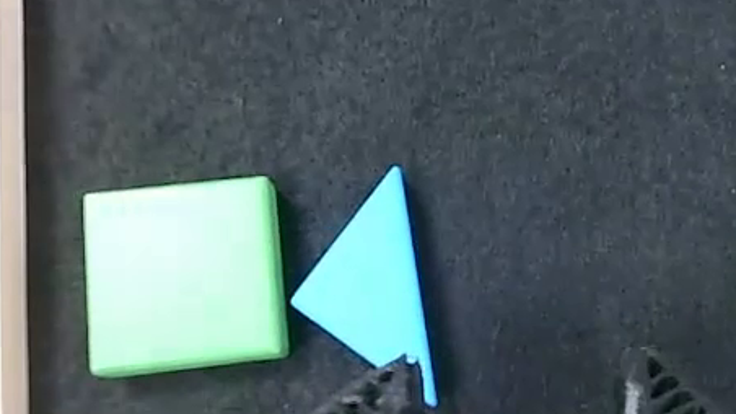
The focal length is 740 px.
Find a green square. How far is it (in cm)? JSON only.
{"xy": [184, 279], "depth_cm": 14.7}
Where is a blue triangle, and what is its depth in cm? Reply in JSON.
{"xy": [362, 294], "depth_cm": 14.9}
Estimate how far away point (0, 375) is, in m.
0.15
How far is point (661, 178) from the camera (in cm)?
16.2
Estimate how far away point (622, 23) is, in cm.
16.8
